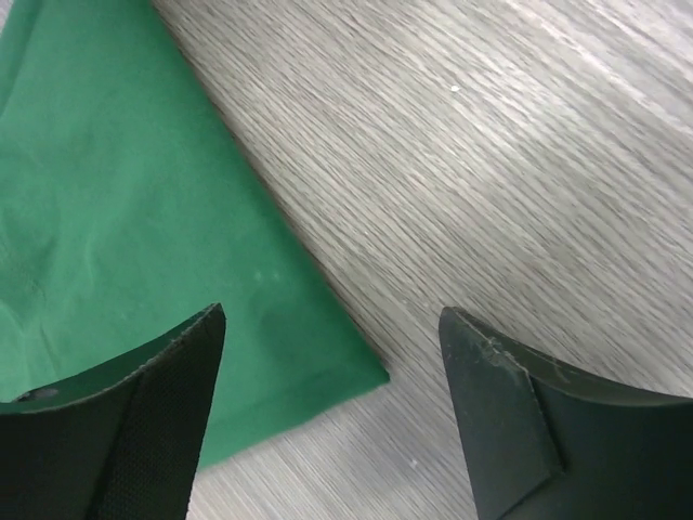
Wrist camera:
### Please determine whether the spot at (x=491, y=451) is closer to the camera than the spot at (x=305, y=387). Return a boolean.
True

### Please determine whether the spot at (x=353, y=210) is closer to the camera than the spot at (x=210, y=315). Return a boolean.
False

### Please determine whether the spot at (x=1, y=338) is closer to the camera than the spot at (x=420, y=22). Return a boolean.
False

### Let me know the depth of the spot at (x=469, y=28). Use a full sentence.
The camera sees the spot at (x=469, y=28) at a depth of 5.1 inches.

### What's the straight distance from the spot at (x=305, y=387) over to the spot at (x=469, y=28)? Use a full sentence.
The spot at (x=469, y=28) lies at a distance from the spot at (x=305, y=387) of about 5.8 inches.

